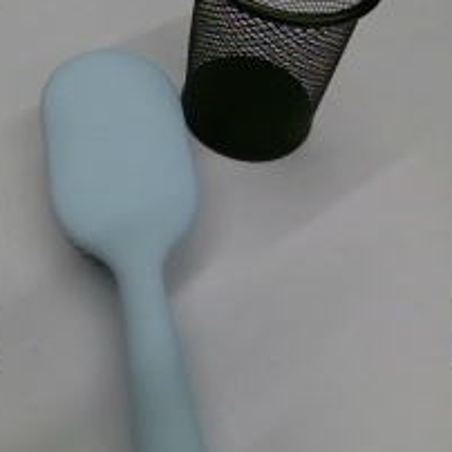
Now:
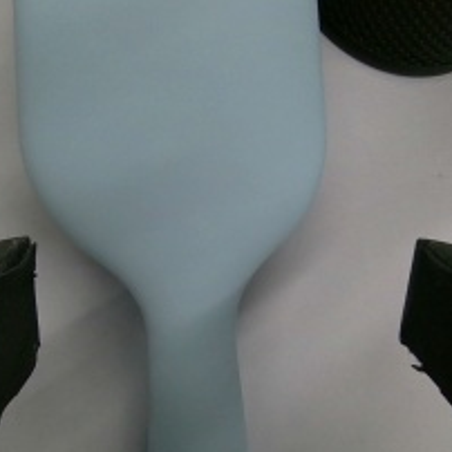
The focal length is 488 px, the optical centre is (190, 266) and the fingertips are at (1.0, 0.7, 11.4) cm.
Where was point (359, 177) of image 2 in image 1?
[231, 216]
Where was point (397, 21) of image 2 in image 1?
[240, 126]
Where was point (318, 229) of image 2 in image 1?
[210, 246]
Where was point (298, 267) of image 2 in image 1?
[202, 265]
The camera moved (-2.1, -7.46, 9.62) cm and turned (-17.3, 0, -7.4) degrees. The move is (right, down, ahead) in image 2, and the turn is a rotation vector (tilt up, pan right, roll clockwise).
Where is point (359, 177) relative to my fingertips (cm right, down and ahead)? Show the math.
Match in image 1: (231, 216)
Lens distortion: small
Without the rotation = (231, 216) rotated by (17.3, 0, 7.4) degrees = (251, 64)
Parallax in y = 64 - 177 = -113 px
Pixels from centre = 64 - 266 = -202 px
Depth = (focal length × move down - pixels from centre × move ahead) / parallax = (488 × (-7.46) - (-202) × 9.62) / (-113) = (-3640.48 - (-1943.24)) / (-113) = -1697.24 / (-113) = 15.0 cm
Right of the camera = (x - centre x) × depth / focal length = (359 - 190) × 15.0 / 488 = 5.2 cm
Down from the camera = (y - centre y) × depth / focal length = (177 - 266) × 15.0 / 488 = -2.7 cm
Offset = (right, down, depth) - fingertips = (5.2, -2.7, 15.0) - (1.0, 0.7, 11.4) = (4.2, -3.4, 3.6) cm
Is that point where the fingertips would close? no
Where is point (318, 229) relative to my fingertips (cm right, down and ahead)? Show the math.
Match in image 1: (210, 246)
Lens distortion: small
Without the rotation = (210, 246) rotated by (17.3, 0, 7.4) degrees = (224, 95)
Parallax in y = 95 - 229 = -134 px
Pixels from centre = 95 - 266 = -171 px
Depth = (focal length × move down - pixels from centre × move ahead) / parallax = (488 × (-7.46) - (-171) × 9.62) / (-134) = (-3640.48 - (-1645.02)) / (-134) = -1995.46 / (-134) = 14.9 cm
Right of the camera = (x - centre x) × depth / focal length = (318 - 190) × 14.9 / 488 = 3.9 cm
Down from the camera = (y - centre y) × depth / focal length = (229 - 266) × 14.9 / 488 = -1.1 cm
Offset = (right, down, depth) - fingertips = (3.9, -1.1, 14.9) - (1.0, 0.7, 11.4) = (2.9, -1.8, 3.5) cm
Is that point where the fingertips would close? no
